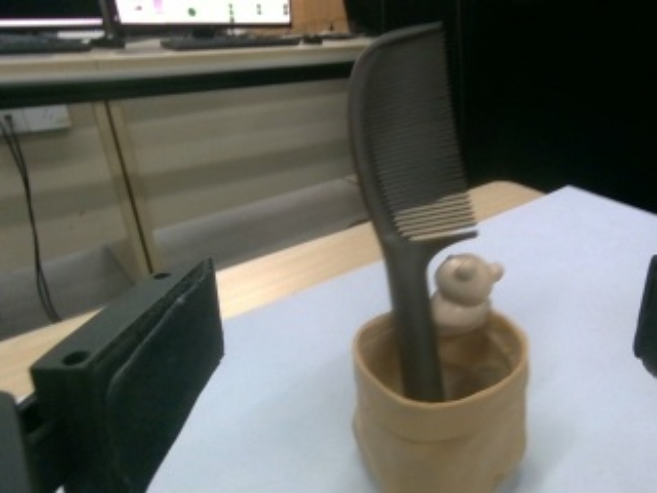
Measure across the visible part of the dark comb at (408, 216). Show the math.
Real span ~ 4.5 cm
Edge pixels: (373, 222), (470, 206)
Span in pixels = sqrt((470 - 373)**2 + (222 - 206)**2) = 98 px
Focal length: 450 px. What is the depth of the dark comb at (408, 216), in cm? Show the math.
Distance from the camera = focal length * real span / span in pixels = 450 * 4.5 / 98 = 20.7 cm
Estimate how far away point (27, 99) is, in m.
0.747
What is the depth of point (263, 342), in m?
0.301
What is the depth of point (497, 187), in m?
0.619
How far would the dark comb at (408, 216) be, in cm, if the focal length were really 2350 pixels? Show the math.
Distance from the camera = focal length * real span / span in pixels = 2350 * 4.5 / 98 = 107.9 cm
